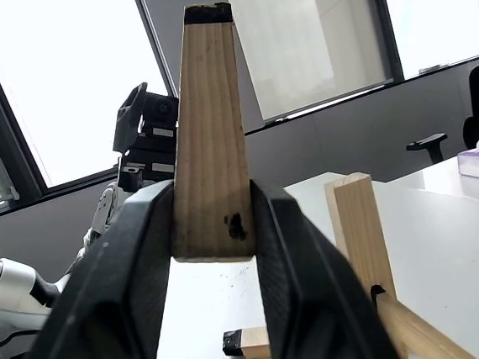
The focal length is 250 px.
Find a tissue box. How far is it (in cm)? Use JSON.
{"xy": [475, 163], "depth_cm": 60.5}
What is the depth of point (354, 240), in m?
0.21
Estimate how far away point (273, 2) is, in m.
1.58
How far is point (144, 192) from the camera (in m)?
0.09
